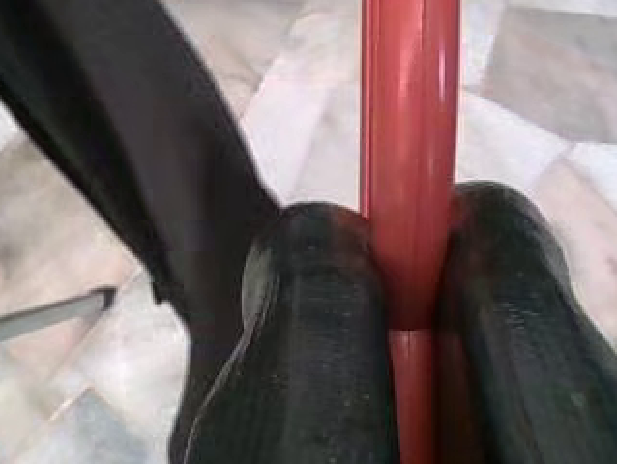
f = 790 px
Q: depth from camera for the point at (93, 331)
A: 91.9 centimeters
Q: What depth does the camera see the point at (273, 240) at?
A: 8.5 centimeters
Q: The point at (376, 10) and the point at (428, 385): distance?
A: 4.1 centimeters
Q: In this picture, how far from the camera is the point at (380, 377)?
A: 6.7 centimeters
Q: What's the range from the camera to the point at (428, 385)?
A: 8.6 centimeters
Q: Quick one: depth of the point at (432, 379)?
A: 8.5 centimeters
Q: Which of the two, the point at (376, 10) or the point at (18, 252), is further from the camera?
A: The point at (18, 252)
